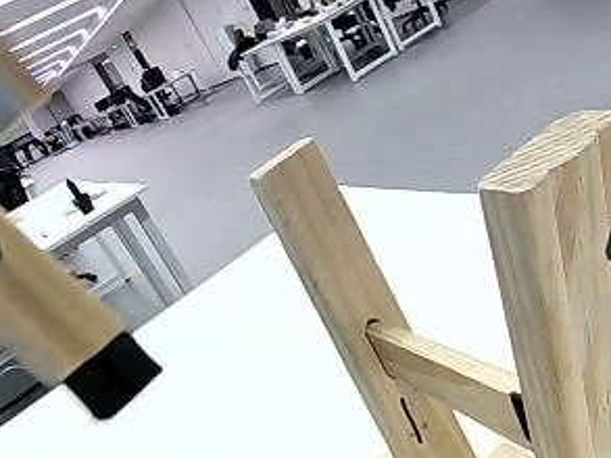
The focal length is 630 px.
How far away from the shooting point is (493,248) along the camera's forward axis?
16.4cm

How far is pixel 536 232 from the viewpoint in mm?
153

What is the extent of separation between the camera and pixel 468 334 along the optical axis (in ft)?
1.701

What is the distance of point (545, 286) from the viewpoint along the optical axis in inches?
6.27

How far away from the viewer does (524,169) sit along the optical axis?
15.8 centimetres

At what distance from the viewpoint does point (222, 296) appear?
33.81 inches

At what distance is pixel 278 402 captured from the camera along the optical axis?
57.1 cm

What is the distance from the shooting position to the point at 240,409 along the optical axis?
59.5cm

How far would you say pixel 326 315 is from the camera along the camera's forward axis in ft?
0.978
